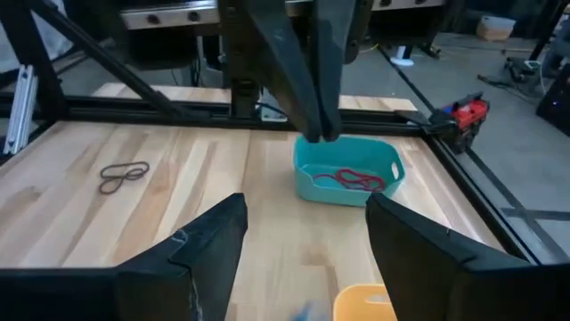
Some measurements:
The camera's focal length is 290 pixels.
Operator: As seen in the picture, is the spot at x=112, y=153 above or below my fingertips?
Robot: Above.
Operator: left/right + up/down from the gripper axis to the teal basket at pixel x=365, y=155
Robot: 12.1 cm right / 10.5 cm down.
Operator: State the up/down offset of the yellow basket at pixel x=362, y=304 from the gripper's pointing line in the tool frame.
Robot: 16.3 cm down.
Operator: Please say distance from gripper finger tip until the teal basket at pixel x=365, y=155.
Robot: 37.9 cm.
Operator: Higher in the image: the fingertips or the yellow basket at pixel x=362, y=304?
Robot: The fingertips.
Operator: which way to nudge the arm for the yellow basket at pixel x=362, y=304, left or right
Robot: Right.
